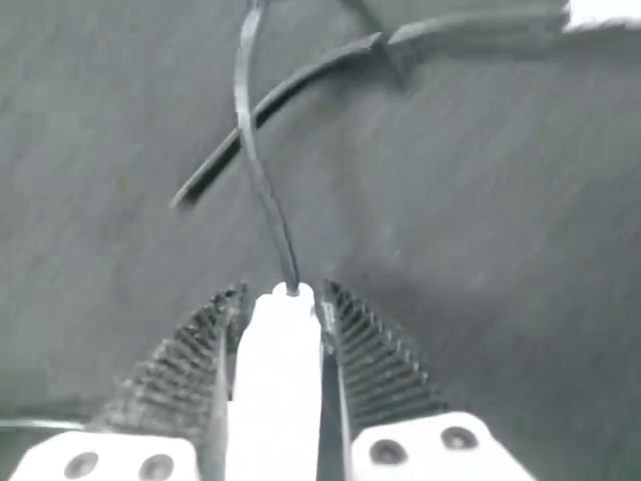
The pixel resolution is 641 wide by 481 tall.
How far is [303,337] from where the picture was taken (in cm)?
12.5

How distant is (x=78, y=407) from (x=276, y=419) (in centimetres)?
7.5

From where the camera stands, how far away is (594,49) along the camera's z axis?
14.1 centimetres

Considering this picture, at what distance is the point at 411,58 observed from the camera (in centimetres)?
14.2

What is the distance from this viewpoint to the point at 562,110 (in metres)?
0.142

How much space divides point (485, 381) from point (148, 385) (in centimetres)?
10.7

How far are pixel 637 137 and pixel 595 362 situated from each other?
7.2 centimetres

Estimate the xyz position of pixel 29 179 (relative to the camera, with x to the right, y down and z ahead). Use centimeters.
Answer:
(-9.2, -1.7, 14.7)

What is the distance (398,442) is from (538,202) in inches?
3.93

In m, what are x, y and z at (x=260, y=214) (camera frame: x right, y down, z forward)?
(-0.017, -0.006, 0.146)

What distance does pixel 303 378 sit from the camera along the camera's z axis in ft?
0.399

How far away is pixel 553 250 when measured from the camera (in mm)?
145

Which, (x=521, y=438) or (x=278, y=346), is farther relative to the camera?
(x=521, y=438)

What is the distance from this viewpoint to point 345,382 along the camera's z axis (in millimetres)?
96

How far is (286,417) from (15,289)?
99 millimetres

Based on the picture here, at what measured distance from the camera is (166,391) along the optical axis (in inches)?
3.42

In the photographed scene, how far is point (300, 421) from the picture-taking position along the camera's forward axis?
0.119m

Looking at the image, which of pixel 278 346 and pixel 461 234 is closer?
pixel 278 346

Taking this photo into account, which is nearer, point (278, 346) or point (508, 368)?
point (278, 346)

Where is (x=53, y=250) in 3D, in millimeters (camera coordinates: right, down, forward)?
(-84, 5, 148)

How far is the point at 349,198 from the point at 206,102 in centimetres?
5.4
